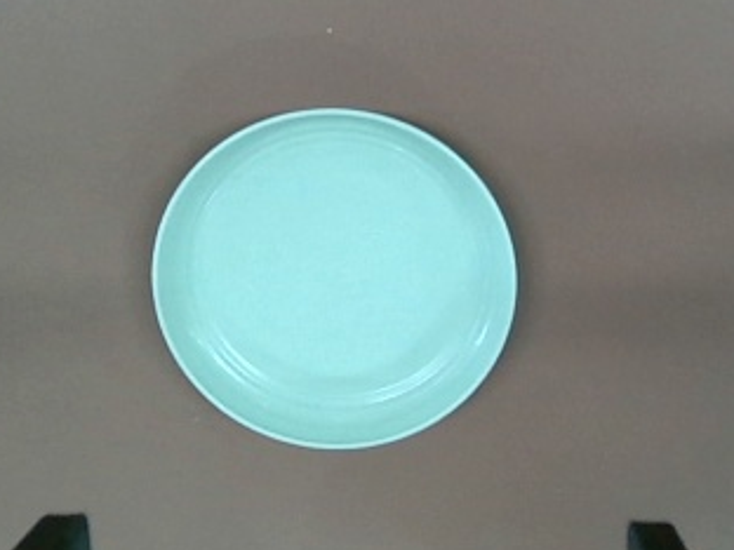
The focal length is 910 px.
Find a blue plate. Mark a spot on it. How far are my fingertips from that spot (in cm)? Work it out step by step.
Where the fingertips would meet: at (366, 541), depth ≈ 16.4 cm
Blue plate: at (335, 255), depth ≈ 51.3 cm
Forward = object depth − fingertip depth = 51.3 − 16.4 = 34.9 cm
Right of the fingertips ≈ -4.1 cm
Down from the fingertips ≈ -3.5 cm
Total distance = √(forward² + right² + down²) = √(34.9² + (-4.1)² + (-3.5)²) = 35.3 cm
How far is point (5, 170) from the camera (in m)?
0.501
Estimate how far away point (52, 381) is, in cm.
53.8
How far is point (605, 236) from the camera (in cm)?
51.4
